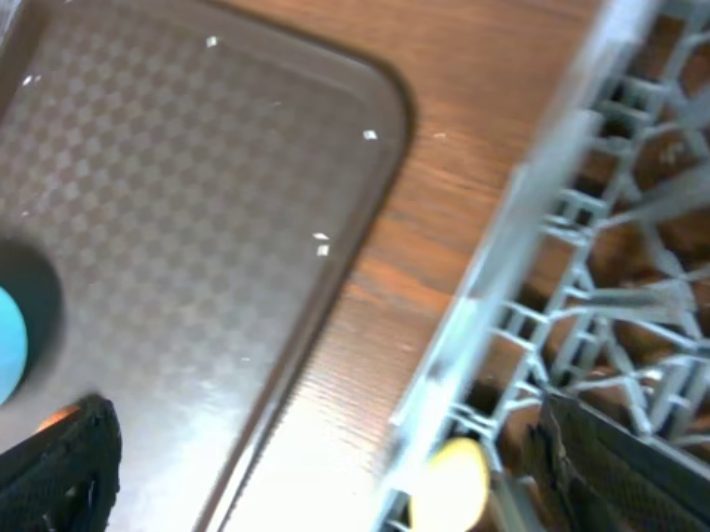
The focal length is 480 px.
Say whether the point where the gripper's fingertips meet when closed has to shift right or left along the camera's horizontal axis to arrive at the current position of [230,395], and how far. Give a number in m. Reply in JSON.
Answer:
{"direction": "left", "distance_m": 0.071}

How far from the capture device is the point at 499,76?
287 millimetres

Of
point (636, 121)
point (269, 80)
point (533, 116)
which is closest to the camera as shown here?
point (636, 121)

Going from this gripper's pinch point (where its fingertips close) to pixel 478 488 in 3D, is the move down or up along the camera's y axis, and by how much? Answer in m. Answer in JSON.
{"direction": "down", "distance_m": 0.076}

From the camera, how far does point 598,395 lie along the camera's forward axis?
10.07 inches

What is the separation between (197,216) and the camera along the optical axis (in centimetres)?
30.7

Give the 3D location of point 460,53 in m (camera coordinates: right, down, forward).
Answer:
(0.063, -0.127, 0.291)

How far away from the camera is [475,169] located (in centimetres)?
28.5

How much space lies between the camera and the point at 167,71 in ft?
1.042

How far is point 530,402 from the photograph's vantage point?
0.836 ft

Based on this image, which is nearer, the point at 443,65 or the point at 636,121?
the point at 636,121

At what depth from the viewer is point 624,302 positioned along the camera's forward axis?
24.9 centimetres

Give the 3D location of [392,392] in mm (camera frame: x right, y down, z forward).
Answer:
(22, 74, 283)

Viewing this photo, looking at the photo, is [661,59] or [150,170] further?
[150,170]

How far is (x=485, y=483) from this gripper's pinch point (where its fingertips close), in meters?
0.185

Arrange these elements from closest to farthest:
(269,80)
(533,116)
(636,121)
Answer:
(636,121) → (533,116) → (269,80)

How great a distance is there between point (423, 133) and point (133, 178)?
0.636 ft

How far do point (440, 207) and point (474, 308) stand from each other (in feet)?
0.358

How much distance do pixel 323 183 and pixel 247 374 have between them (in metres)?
0.127

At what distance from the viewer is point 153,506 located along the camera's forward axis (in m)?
0.296

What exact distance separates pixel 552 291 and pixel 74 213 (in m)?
0.311

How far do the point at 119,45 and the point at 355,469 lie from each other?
12.82 inches

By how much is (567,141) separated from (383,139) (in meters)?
0.129

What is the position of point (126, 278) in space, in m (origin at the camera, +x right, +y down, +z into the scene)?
(-0.153, 0.008, 0.311)

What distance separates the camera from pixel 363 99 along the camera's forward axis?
0.296m

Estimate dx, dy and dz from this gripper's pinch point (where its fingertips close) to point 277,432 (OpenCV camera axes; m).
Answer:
(-0.040, 0.067, 0.197)
